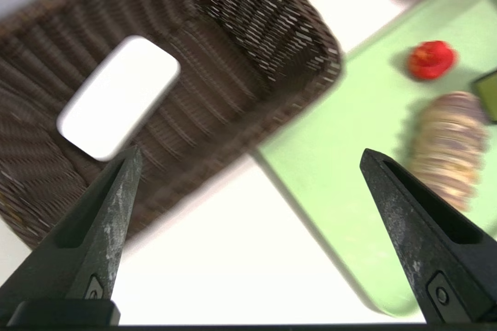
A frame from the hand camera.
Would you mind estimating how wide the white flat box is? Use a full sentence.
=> The white flat box has a width of 0.071 m.
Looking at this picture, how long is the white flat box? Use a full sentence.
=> At its longest, the white flat box measures roughly 0.131 m.
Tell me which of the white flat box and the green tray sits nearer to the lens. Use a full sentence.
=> Of the white flat box and the green tray, the lower depth value goes to the white flat box.
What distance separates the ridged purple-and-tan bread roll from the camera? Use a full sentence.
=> The ridged purple-and-tan bread roll lies at roughly 0.310 m from the camera.
